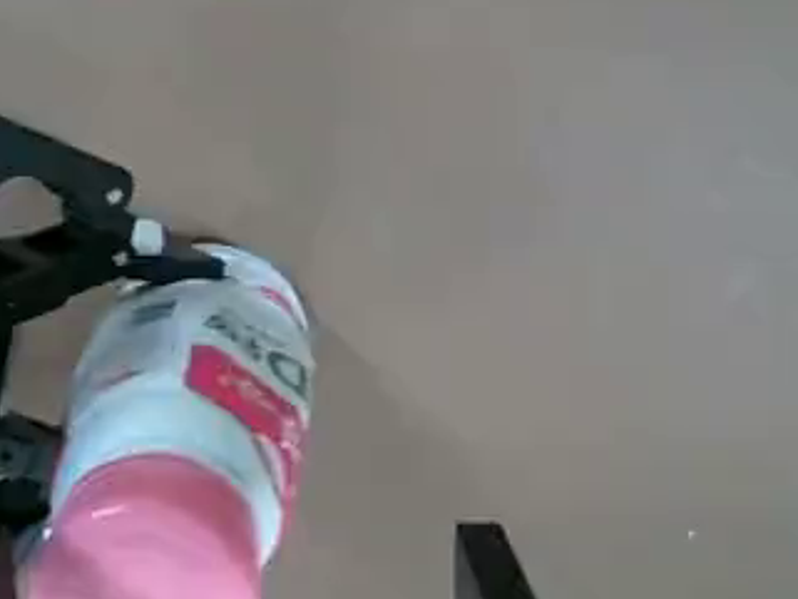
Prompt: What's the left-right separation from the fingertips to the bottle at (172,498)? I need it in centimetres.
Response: For the bottle at (172,498): 1.1 centimetres left.

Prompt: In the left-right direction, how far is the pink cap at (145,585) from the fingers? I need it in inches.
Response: 0.6 inches left, approximately.

